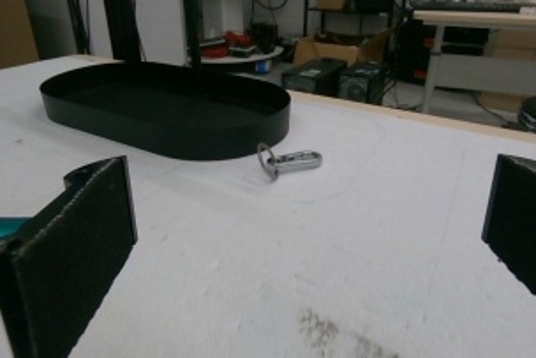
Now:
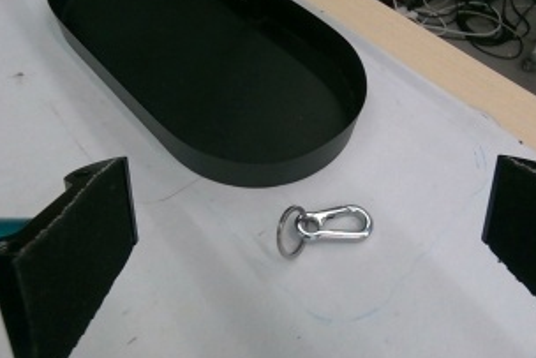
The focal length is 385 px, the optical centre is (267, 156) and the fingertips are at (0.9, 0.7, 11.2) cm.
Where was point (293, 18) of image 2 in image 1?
[228, 85]
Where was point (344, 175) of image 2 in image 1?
[293, 144]
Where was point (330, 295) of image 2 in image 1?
[307, 191]
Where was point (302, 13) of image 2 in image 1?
[234, 78]
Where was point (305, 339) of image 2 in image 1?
[299, 212]
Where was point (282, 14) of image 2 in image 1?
[219, 87]
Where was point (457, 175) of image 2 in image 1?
[367, 134]
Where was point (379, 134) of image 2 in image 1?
[309, 126]
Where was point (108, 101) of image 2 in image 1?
[100, 141]
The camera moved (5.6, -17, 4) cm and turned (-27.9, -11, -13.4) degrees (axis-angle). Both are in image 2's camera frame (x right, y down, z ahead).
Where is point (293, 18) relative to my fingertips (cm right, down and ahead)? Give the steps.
In image 1: (228, 85)
Lens distortion: small
Corrected for the turn = (228, 85) rotated by (27.9, 11, 13.4) degrees = (351, -148)
Disparity in y = -148 − 18 = -166 px
Pixels from centre = -148 − 156 = -304 px
Depth = (focal length × move down − pixels from centre × move ahead) ÷ disparity = (385 × (-17) − (-304) × 4) ÷ (-166) = (-6545 − (-1216)) ÷ (-166) = -5329 ÷ (-166) = 32.1 cm
Right of the camera = (x − centre x) × depth ÷ focal length = (293 − 267) × 32.1 ÷ 385 = 2.2 cm
Down from the camera = (y − centre y) × depth ÷ focal length = (18 − 156) × 32.1 ÷ 385 = -11.5 cm
From the fingertips = (right, down, depth) − fingertips = (2.2, -11.5, 32.1) − (0.9, 0.7, 11.2) = (1.3, -12.2, 20.9) cm
Between the fingers? no
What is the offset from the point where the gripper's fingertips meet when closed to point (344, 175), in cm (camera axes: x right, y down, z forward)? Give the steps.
In image 1: (293, 144)
Lens distortion: small
Corrected for the turn = (293, 144) rotated by (27.9, 11, 13.4) degrees = (407, -48)
Disparity in y = -48 − 175 = -223 px
Pixels from centre = -48 − 156 = -204 px
Depth = (focal length × move down − pixels from centre × move ahead) ÷ disparity = (385 × (-17) − (-204) × 4) ÷ (-223) = (-6545 − (-816)) ÷ (-223) = -5729 ÷ (-223) = 25.7 cm
Right of the camera = (x − centre x) × depth ÷ focal length = (344 − 267) × 25.7 ÷ 385 = 5.1 cm
Down from the camera = (y − centre y) × depth ÷ focal length = (175 − 156) × 25.7 ÷ 385 = 1.3 cm
From the fingertips = (right, down, depth) − fingertips = (5.1, 1.3, 25.7) − (0.9, 0.7, 11.2) = (4.2, 0.6, 14.5) cm
Between the fingers? no
